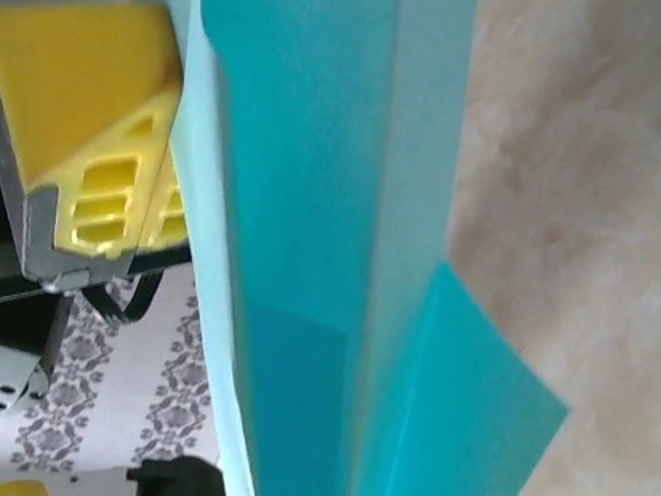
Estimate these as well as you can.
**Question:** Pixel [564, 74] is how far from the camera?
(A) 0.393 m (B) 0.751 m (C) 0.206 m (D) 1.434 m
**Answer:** A

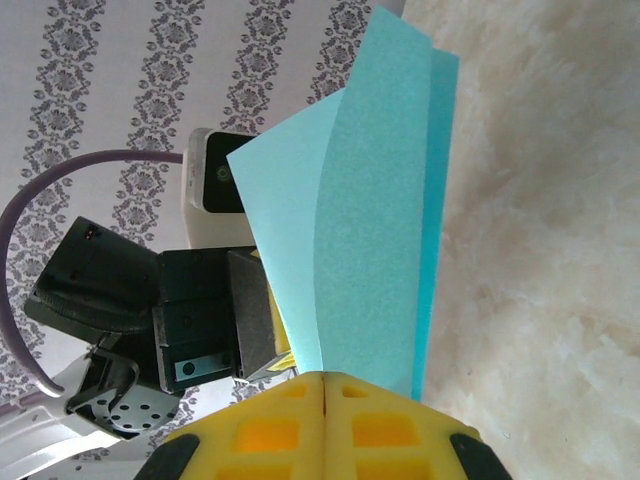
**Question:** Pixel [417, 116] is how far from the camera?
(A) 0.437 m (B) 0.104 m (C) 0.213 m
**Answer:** B

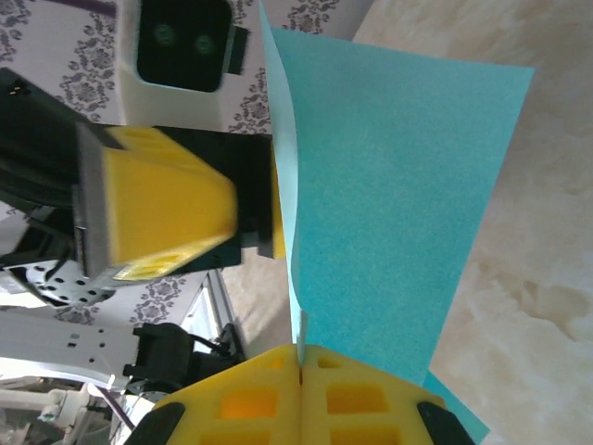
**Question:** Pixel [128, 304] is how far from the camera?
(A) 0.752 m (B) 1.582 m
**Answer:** A

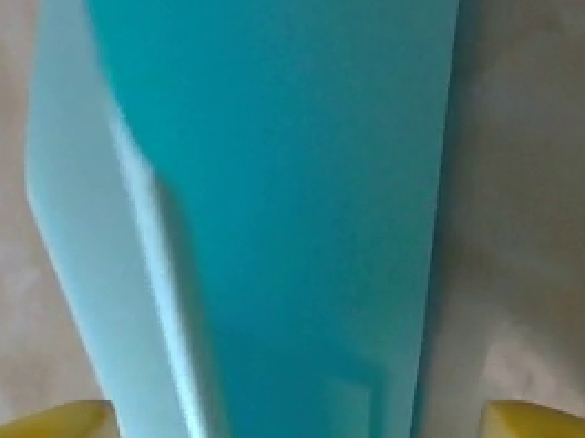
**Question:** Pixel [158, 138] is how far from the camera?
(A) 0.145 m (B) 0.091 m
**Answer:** A

